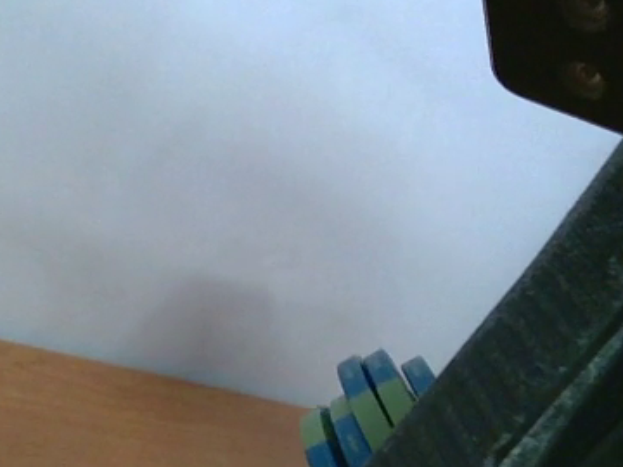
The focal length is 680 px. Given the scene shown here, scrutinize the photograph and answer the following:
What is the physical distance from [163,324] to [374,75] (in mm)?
214

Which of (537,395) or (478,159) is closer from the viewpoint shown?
(537,395)

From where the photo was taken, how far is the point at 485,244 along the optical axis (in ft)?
1.909

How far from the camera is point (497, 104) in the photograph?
19.99 inches

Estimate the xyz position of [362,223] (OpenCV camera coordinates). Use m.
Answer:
(0.036, -0.006, 0.500)

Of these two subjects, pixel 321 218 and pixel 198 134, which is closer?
pixel 198 134

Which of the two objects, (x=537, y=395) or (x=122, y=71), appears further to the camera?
(x=122, y=71)

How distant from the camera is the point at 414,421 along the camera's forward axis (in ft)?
0.233

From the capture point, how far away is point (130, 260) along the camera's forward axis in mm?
416

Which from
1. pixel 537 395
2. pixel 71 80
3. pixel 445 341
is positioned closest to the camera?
pixel 537 395

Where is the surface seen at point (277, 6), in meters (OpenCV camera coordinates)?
(-0.020, -0.126, 0.385)

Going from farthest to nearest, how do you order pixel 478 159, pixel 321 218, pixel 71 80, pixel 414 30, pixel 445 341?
pixel 445 341 → pixel 478 159 → pixel 321 218 → pixel 414 30 → pixel 71 80

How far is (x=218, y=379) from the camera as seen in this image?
503mm

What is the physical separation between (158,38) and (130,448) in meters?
0.229

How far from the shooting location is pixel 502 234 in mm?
587

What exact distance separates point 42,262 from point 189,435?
0.477ft

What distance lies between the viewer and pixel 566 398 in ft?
0.218

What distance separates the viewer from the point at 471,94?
19.33 inches

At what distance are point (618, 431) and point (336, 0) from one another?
0.364 m

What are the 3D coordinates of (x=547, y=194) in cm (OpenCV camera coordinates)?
(19.4, -3.1, 58.8)

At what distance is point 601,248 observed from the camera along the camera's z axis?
0.231ft

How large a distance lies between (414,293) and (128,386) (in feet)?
0.819

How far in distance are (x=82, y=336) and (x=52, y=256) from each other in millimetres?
65
